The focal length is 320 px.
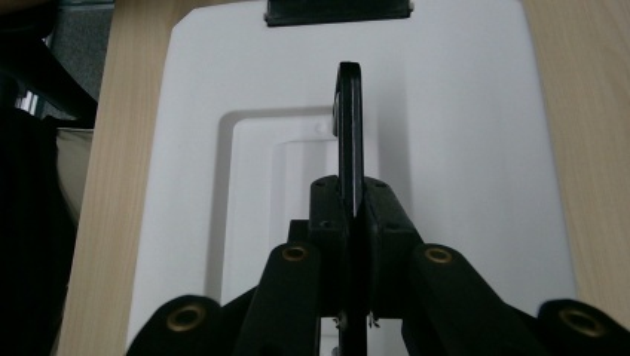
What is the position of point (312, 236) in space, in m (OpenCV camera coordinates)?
(0.000, 0.014, 0.075)

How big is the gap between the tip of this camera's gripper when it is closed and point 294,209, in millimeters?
25

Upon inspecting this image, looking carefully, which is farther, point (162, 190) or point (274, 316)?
point (162, 190)

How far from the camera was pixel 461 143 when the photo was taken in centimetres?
12.8

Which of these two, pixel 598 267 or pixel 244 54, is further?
pixel 598 267

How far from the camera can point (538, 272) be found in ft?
0.34

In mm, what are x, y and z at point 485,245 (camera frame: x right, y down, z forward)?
(59, 23, 111)

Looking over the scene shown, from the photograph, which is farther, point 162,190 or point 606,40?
point 606,40

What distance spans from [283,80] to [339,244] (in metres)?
0.10

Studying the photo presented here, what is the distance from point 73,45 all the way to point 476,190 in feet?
5.11

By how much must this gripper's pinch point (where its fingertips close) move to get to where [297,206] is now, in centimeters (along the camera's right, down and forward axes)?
(-1.6, 0.5, 1.8)

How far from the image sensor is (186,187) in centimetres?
14.7

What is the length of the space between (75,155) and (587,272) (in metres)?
0.55

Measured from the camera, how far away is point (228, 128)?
0.493 feet

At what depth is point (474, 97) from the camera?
132 millimetres

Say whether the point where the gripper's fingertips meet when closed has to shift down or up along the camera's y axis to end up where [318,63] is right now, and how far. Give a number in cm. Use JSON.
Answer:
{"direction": "up", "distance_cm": 6.0}

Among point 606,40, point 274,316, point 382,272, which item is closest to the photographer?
point 274,316

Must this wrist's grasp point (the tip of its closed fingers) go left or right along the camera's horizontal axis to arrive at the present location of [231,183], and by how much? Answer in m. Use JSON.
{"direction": "left", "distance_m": 0.046}

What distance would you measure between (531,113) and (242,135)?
12.0cm

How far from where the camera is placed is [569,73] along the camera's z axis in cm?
28.8

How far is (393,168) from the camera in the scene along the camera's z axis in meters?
0.13

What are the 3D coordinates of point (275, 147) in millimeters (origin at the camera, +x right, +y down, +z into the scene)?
(-17, -13, 142)

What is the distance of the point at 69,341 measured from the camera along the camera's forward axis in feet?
0.92

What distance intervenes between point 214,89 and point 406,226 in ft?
0.39

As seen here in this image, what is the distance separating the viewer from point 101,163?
12.51 inches

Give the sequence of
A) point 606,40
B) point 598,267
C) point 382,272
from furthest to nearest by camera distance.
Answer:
point 606,40, point 598,267, point 382,272

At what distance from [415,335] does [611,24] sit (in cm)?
38.1
